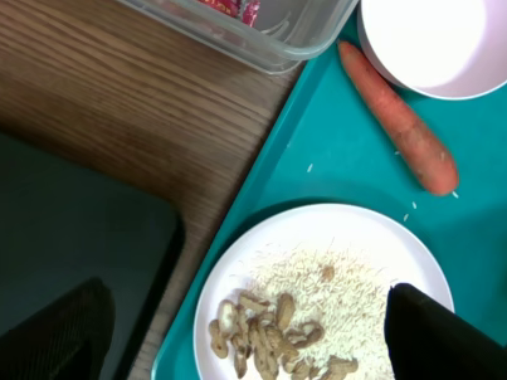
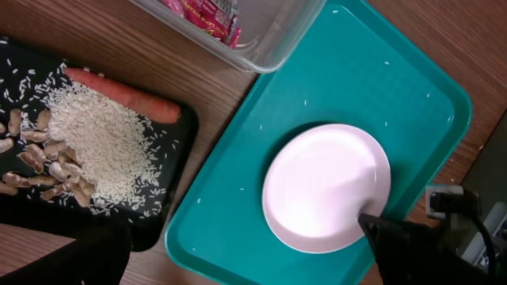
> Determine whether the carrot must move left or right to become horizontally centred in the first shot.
Left.
